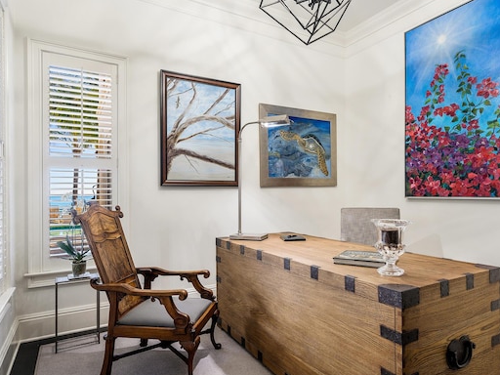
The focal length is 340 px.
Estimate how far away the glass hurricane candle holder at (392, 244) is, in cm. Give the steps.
Edge pixels: (390, 218), (390, 276)
True size ≈ 25.7 cm
Apparent size = 276 − 218 = 58 px
Depth = focal length × true size / apparent size = 340 × 25.7 / 58 = 150.7 cm
